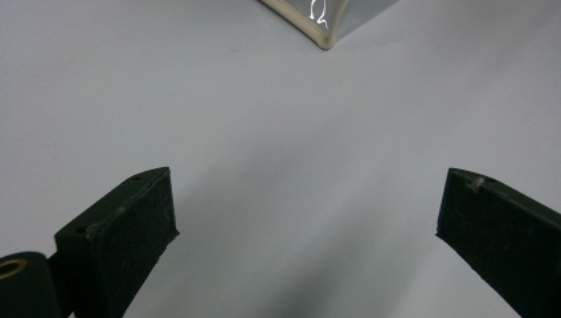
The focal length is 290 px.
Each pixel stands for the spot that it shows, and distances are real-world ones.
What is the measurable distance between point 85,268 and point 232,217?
0.096 meters

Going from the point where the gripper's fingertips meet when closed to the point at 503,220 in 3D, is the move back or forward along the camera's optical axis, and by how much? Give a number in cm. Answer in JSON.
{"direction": "back", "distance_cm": 4.1}

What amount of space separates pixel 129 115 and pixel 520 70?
0.291 m

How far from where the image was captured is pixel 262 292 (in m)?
0.138

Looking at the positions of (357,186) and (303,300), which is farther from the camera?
(357,186)

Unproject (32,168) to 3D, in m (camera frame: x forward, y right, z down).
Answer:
(0.158, -0.137, 0.006)

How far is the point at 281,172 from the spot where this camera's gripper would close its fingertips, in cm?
5.7

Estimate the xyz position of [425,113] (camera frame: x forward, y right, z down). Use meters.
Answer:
(0.198, 0.101, -0.031)

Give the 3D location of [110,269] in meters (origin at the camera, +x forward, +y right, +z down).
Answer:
(0.064, -0.038, 0.025)

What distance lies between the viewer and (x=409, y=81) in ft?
0.691

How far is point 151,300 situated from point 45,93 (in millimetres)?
148

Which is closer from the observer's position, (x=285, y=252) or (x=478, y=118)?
(x=285, y=252)

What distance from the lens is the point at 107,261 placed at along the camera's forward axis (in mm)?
63

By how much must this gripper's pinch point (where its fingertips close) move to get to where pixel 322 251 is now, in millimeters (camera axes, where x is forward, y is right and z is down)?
(37, 12, 42)

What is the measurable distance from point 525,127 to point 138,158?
0.841 feet

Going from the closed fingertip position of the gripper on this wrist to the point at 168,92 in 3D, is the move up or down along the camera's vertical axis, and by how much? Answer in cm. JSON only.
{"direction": "up", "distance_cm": 5.1}

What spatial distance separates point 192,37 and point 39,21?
11.3 centimetres

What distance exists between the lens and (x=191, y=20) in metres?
0.223

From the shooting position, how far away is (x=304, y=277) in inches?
5.61

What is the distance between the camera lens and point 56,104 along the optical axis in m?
0.178

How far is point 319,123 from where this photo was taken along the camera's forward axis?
0.613ft

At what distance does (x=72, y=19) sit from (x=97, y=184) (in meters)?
0.144

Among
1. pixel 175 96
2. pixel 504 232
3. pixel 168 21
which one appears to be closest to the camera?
pixel 504 232

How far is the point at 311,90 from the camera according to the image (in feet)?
0.653

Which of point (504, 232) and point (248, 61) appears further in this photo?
point (248, 61)

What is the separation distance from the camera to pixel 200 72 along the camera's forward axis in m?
0.199

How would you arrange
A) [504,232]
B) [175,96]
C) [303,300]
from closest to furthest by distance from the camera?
[504,232] → [303,300] → [175,96]
